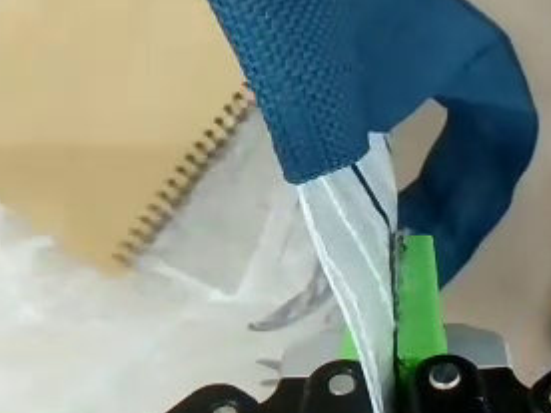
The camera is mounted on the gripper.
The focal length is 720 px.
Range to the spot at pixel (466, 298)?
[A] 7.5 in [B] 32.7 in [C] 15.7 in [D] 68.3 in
C
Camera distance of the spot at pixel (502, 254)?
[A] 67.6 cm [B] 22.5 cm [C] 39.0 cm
C
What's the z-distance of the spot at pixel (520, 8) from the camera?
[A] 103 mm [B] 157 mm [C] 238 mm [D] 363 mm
D
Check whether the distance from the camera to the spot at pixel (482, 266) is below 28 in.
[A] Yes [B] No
A
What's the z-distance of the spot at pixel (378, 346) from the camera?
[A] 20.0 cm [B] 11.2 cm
B
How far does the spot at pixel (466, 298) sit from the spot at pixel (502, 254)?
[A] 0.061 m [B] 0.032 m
B
